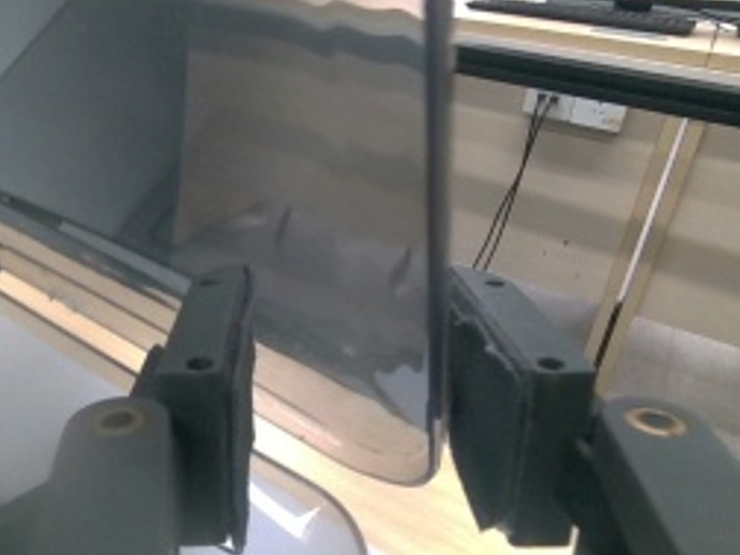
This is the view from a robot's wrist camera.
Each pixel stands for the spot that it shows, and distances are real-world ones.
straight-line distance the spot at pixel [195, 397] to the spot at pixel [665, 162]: 124.5 centimeters
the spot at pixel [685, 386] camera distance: 155.2 centimeters
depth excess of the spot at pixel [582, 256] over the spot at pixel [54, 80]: 118.1 centimeters
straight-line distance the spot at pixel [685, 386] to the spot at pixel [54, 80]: 165.0 centimeters
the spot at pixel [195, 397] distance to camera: 7.1 centimeters
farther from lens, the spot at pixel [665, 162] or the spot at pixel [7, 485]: the spot at pixel [665, 162]
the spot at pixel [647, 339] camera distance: 138.0 centimeters
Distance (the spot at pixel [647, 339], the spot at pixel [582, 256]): 23.6 centimeters
